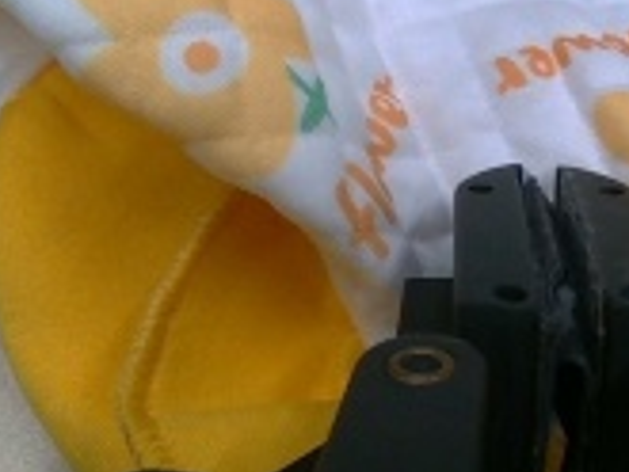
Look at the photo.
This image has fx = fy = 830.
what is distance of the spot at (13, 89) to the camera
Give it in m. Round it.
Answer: Roughly 0.12 meters.
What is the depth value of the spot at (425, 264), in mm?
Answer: Roughly 88 millimeters.
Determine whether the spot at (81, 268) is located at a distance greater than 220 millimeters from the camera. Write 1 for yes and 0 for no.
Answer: 0
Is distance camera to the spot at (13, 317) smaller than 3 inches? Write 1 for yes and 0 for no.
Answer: 0
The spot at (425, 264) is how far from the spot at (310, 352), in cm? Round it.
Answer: Roughly 3 centimeters.
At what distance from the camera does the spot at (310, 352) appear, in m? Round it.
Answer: Roughly 0.11 meters.
